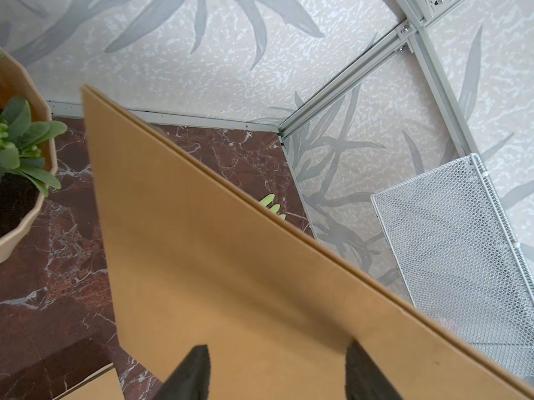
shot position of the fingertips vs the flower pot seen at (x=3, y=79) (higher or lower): lower
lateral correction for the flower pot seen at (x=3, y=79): left
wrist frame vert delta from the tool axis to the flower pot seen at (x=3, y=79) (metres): 0.088 up
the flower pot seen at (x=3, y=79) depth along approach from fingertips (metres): 0.147
